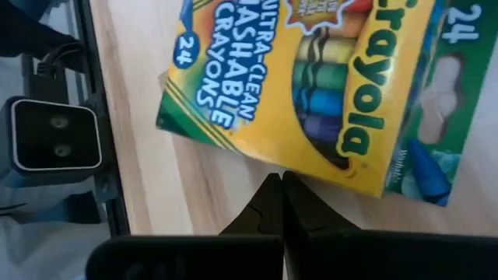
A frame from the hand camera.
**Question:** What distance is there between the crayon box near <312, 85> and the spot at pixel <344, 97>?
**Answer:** 1.1 cm

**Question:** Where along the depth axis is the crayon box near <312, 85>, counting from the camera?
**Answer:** 8.1 cm

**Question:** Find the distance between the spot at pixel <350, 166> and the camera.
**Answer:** 7.7 cm

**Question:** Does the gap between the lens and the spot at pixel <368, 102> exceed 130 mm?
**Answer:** no

